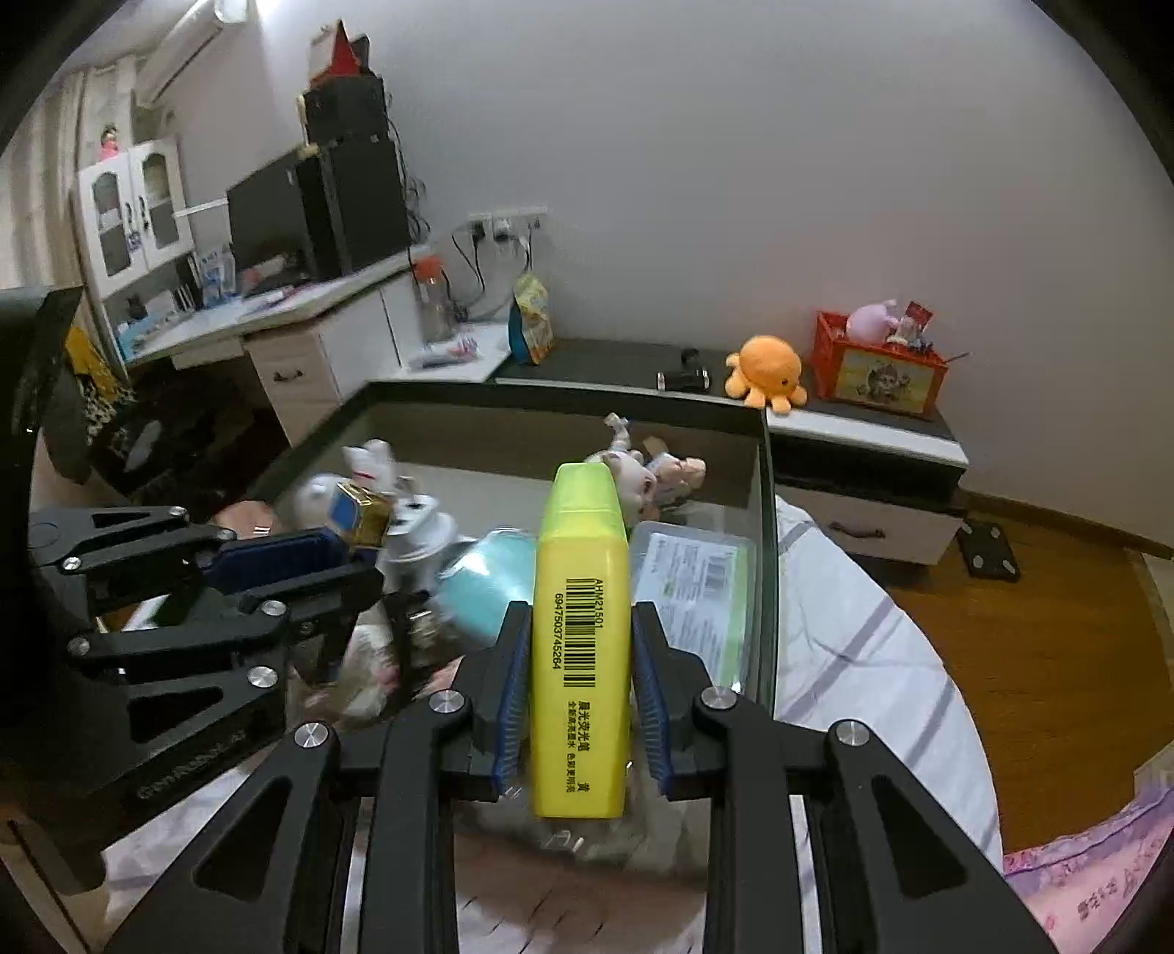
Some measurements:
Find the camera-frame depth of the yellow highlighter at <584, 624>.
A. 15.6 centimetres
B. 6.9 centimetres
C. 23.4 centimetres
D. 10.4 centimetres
D. 10.4 centimetres

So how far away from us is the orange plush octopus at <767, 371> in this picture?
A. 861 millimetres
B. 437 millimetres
A. 861 millimetres

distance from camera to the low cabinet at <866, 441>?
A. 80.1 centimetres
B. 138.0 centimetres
A. 80.1 centimetres

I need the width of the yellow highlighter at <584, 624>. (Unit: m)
0.023 metres

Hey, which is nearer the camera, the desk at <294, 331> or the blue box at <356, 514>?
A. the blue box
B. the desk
A. the blue box

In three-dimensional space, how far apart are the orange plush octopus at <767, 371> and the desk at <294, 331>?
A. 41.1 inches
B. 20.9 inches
A. 41.1 inches

